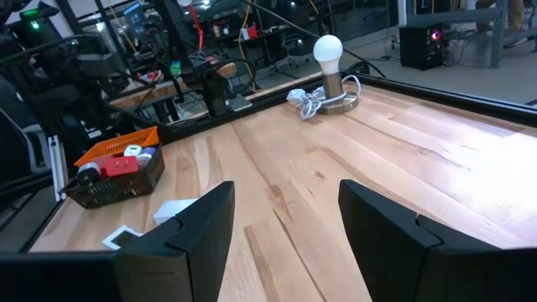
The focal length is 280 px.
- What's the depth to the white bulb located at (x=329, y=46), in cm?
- Its depth is about 57.2 centimeters.
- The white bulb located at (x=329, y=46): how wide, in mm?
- About 56 millimeters.
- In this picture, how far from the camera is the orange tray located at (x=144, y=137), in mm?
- 626 millimeters, roughly.
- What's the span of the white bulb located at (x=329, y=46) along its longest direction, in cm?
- 8.0 centimeters or so.
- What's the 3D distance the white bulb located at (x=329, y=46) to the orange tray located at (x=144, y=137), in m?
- The distance is about 0.455 meters.
